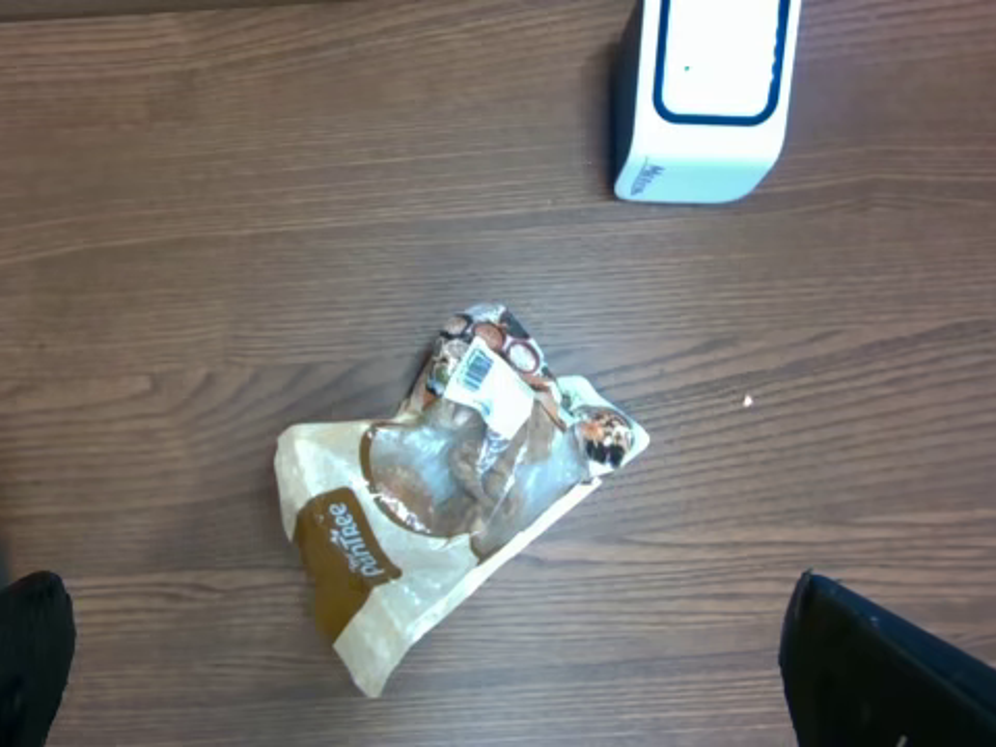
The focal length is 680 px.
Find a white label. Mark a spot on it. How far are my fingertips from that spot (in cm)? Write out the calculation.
Where the fingertips would meet: pixel (411, 615), depth ≈ 9.5 cm
White label: pixel (486, 386), depth ≈ 37.7 cm
Ahead = object depth - fingertip depth = 37.7 - 9.5 = 28.2 cm
Right of the fingertips ≈ 3.9 cm
Down from the fingertips ≈ -2.8 cm
Distance = √(ahead² + right² + down²) = √(28.2² + 3.9² + (-2.8)²) = 28.6 cm
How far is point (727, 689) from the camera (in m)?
0.402
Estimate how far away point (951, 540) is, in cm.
41.5
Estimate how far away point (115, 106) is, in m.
0.454
